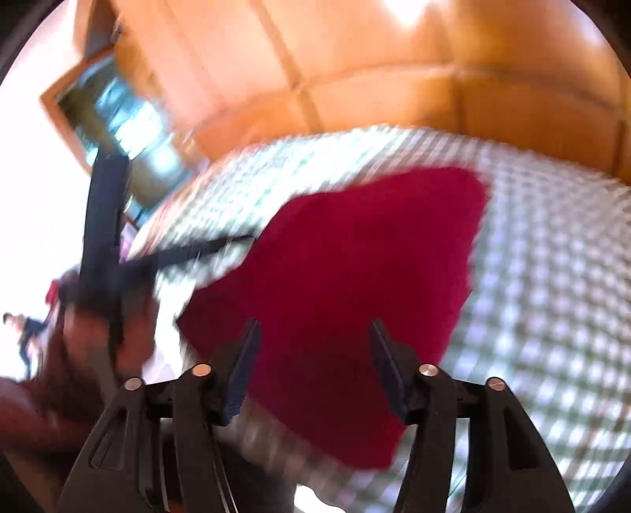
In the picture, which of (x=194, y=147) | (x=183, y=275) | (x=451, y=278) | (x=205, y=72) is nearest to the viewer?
(x=451, y=278)

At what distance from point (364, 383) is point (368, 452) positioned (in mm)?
55

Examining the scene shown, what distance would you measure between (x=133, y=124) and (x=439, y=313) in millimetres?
3846

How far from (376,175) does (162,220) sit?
600 mm

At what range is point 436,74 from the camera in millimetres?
322

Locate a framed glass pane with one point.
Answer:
(130,130)

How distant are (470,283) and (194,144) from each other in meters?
1.315

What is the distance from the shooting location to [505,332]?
14.7 cm

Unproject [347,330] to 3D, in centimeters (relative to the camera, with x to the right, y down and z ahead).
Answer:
(2.6, 5.4, 19.2)

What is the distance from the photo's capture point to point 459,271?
0.190m

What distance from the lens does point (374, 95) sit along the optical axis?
0.445m

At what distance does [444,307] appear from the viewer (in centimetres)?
17.6

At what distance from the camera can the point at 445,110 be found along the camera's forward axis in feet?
1.239

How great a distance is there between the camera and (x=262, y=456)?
0.156 metres

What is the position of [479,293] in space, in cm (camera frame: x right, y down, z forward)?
(14.3, 2.6, 17.7)

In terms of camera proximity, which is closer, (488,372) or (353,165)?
(488,372)

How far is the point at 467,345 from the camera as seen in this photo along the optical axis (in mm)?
156

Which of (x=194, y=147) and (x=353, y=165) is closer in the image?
(x=353, y=165)
